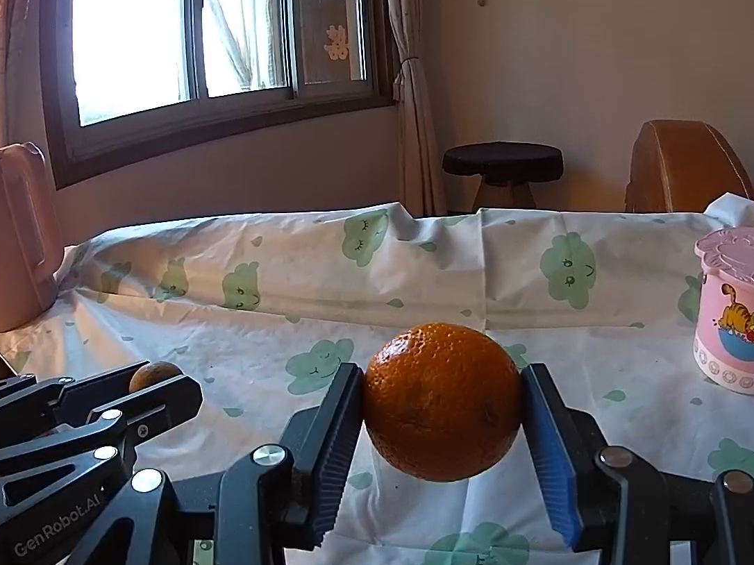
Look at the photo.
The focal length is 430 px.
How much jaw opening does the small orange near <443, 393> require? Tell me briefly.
Around 4.2 cm, I'd say.
